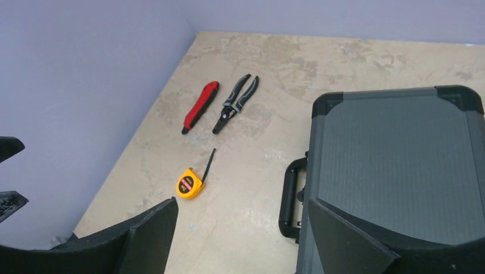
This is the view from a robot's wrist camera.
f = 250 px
Q1. sideways offset the yellow tape measure vs gripper
In m, please.
A1. left 0.115 meters

Q2. how far is the yellow tape measure in front of gripper along the direction its pointing
In m, please.
A2. 0.252 meters

